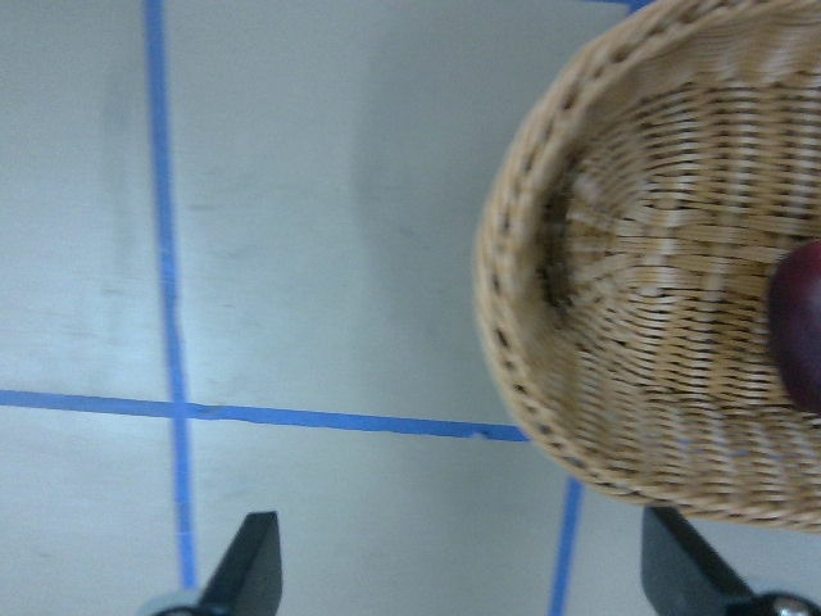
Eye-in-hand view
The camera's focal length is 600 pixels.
On which side of the dark maroon apple, left or right as the camera sees it, should a brace go so it doesn't tip when the gripper pulls it sideways?
=> Left
If the right half of the photo were blacked out, could you still see the part of the wicker basket at pixel (657, 186)?
=> No
